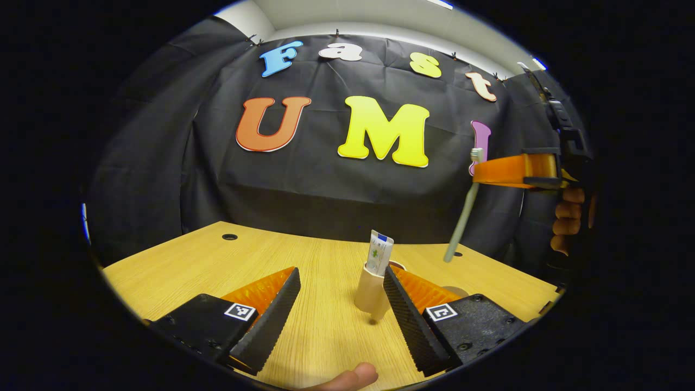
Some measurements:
Which is the far one, the white toothbrush at pixel x=462, y=221 or the wooden desktop at pixel x=217, y=266?
Answer: Out of the white toothbrush at pixel x=462, y=221 and the wooden desktop at pixel x=217, y=266, the one further from the camera is the wooden desktop.
Now find how far the toothpaste tube at pixel x=378, y=253 is from the point at x=403, y=137. Answer in metres.
Answer: The Euclidean distance from the point at x=403, y=137 to the toothpaste tube at pixel x=378, y=253 measures 0.508 m.
How far into the scene is the beige cup at pixel x=371, y=291, counting from the camera? Answer in metres.
Answer: The picture puts the beige cup at pixel x=371, y=291 at a depth of 0.223 m.
For this image, determine the depth of the toothpaste tube at pixel x=378, y=253. Answer in metres.
Answer: The estimated depth of the toothpaste tube at pixel x=378, y=253 from the camera is 0.228 m.
Check: the point at x=273, y=202 nearer than 1.2 m to camera?
Answer: yes
Looking from the camera, how much further away is the point at x=403, y=137 than the point at x=379, y=271? Answer in metres.
Answer: How much farther the point at x=403, y=137 is than the point at x=379, y=271 from the camera: 0.346 m.
